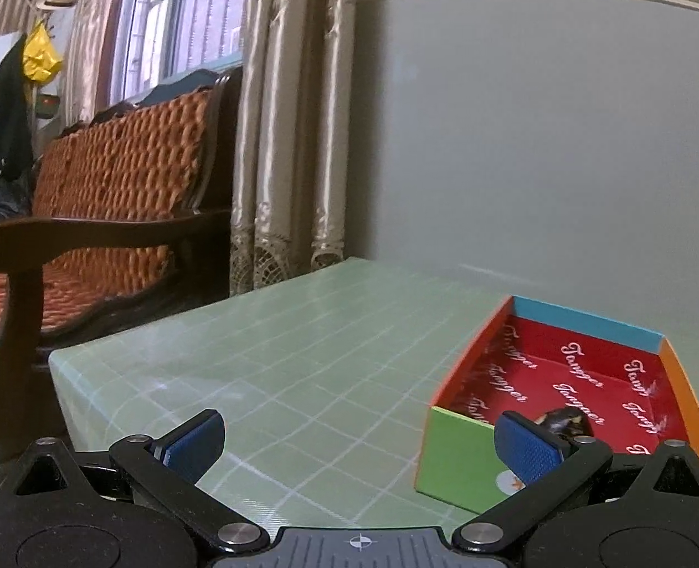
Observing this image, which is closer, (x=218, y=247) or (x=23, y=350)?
(x=23, y=350)

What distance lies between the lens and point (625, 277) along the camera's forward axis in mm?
530

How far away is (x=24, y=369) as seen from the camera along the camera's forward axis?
492 millimetres

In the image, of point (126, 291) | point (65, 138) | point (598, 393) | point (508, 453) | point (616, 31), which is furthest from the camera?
point (65, 138)

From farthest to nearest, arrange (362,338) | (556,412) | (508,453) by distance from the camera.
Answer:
(362,338) → (556,412) → (508,453)

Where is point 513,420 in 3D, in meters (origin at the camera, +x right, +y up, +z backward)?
(0.052, -0.043, -0.119)

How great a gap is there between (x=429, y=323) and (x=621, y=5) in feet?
1.970

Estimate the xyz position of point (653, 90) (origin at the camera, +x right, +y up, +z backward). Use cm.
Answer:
(45.2, 30.4, -44.7)

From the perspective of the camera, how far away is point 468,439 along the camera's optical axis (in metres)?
0.179

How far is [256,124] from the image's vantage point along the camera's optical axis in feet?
2.228

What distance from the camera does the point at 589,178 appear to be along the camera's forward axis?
1.767ft

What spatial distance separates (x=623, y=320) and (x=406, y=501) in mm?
525

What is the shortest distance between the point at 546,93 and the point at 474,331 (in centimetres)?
41.1

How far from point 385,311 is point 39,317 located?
20.66 inches

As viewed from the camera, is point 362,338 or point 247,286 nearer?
point 362,338

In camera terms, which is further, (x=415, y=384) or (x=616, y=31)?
(x=616, y=31)

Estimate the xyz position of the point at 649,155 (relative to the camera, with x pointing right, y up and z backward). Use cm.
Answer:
(44.1, 20.0, -47.5)

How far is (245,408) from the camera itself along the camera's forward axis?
26.9 cm

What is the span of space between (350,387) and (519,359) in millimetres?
172

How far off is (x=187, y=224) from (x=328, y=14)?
46.6cm

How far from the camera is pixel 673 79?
422 mm

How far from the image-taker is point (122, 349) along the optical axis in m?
0.331

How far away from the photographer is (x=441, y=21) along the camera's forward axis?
619 mm
